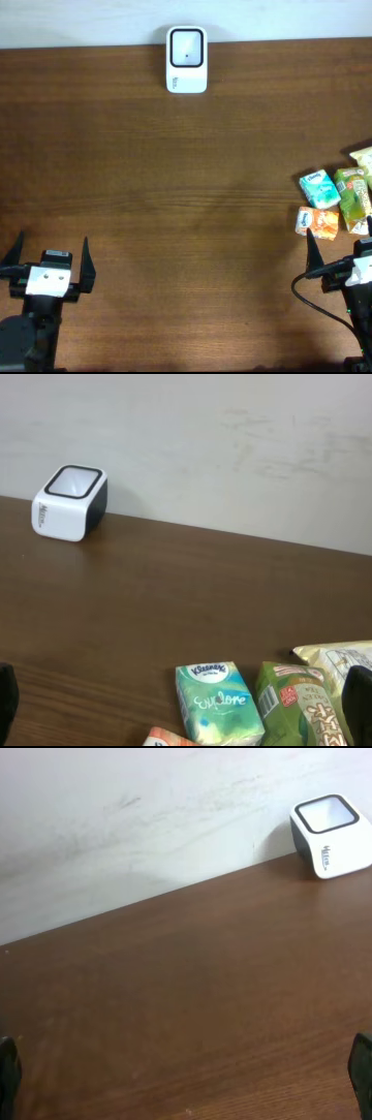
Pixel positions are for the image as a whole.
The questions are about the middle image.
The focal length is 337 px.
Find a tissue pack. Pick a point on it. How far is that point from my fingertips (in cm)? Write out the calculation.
Where the fingertips would meet: pixel (178, 681), depth ≈ 9.5 cm
Tissue pack: pixel (212, 704), depth ≈ 26.1 cm
Forward = object depth - fingertip depth = 26.1 - 9.5 = 16.6 cm
Right of the fingertips ≈ 2.6 cm
Down from the fingertips ≈ 7.9 cm
Distance = sqrt(forward^2 + right^2 + down^2) = sqrt(16.6^2 + 2.6^2 + 7.9^2) = 18.6 cm
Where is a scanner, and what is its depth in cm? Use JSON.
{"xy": [71, 502], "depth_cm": 50.9}
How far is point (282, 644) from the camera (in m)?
0.376
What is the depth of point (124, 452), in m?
0.597
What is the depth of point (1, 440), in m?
0.623
